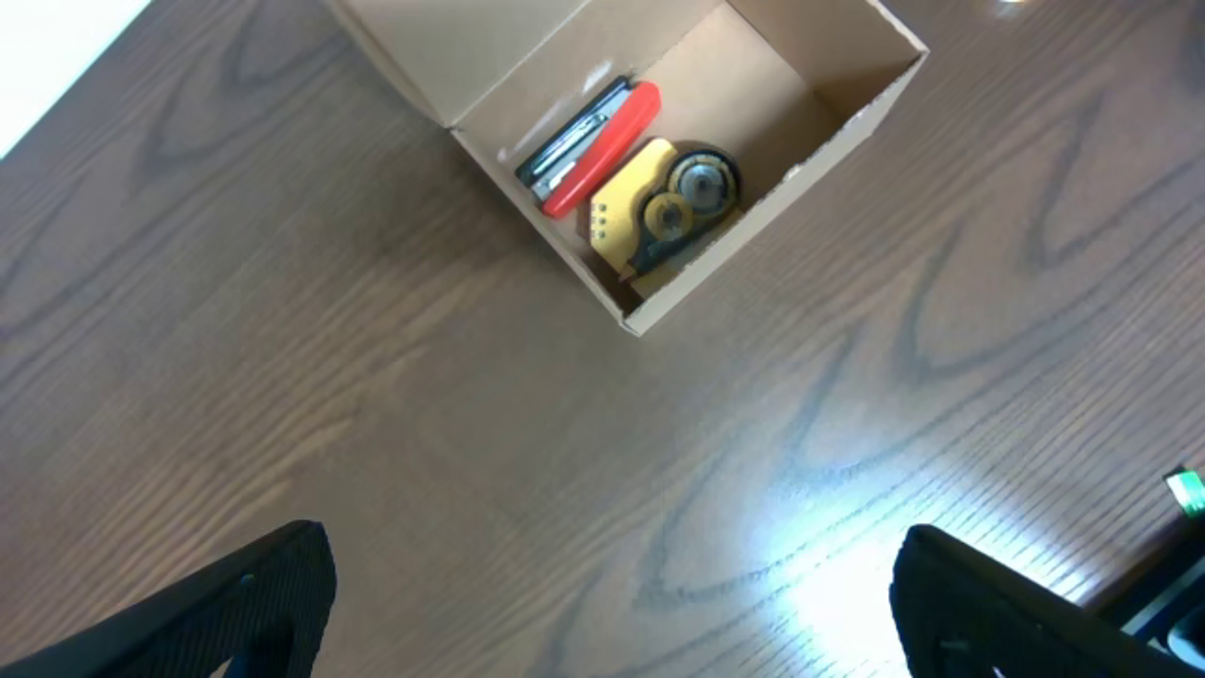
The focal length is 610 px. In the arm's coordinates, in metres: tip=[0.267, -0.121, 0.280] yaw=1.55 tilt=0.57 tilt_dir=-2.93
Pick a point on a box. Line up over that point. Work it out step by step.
Box: pixel (780, 74)
Spot straight below the gripper: (670, 440)
Offset right in the image ≈ 0.069 m
Offset up in the image ≈ 0.231 m
Image right, in the arm's axes = (cos(yaw), sin(yaw)) = (cos(1.55), sin(1.55)) = (0.021, 1.000)
Image up, in the arm's axes = (-sin(yaw), cos(yaw)) = (-1.000, 0.021)
Move = offset right · image right + offset up · image up = 0.069 · (0.021, 1.000) + 0.231 · (-1.000, 0.021) = (-0.230, 0.074) m
Goal = tip + move = (0.267, -0.121) + (-0.230, 0.074) = (0.037, -0.047) m
Length of the move = √((-0.230)² + 0.074²) = 0.242 m
Already lined up (within 0.02 m)? 0.242 ≥ 0.02, so no
